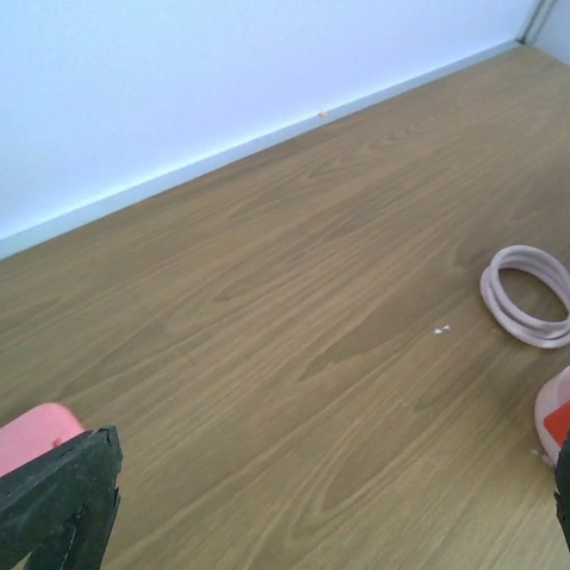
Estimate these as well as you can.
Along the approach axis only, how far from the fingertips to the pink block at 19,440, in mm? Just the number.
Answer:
127
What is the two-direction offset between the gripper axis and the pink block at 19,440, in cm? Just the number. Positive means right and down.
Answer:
[-17.7, 11.7]
